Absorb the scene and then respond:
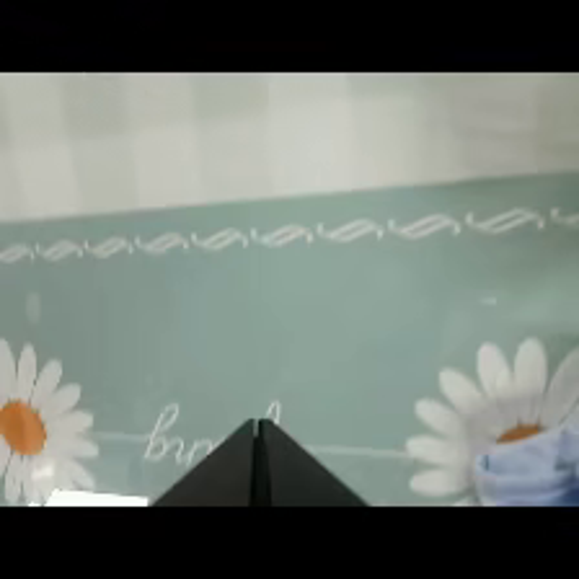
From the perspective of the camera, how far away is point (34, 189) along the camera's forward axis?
345mm

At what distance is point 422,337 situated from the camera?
0.290m

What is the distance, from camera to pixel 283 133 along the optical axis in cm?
29.0

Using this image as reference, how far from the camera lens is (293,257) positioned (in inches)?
11.91

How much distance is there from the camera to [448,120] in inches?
10.44

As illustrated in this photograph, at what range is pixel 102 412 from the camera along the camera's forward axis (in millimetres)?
368

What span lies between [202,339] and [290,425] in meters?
0.068

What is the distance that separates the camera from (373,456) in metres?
0.311

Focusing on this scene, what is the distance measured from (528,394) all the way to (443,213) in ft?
0.308

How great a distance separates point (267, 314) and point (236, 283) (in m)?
0.023

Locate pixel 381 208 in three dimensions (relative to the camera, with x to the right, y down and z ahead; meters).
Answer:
(0.062, -0.054, 0.283)

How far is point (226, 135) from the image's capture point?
29.9 centimetres

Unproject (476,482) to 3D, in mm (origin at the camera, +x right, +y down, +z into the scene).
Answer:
(110, 78, 288)

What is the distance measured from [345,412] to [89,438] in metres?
0.168

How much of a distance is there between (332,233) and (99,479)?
0.723 feet

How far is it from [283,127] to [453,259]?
10.3 cm

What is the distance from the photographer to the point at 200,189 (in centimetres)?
31.1

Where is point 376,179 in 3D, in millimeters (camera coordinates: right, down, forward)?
(59, -68, 281)
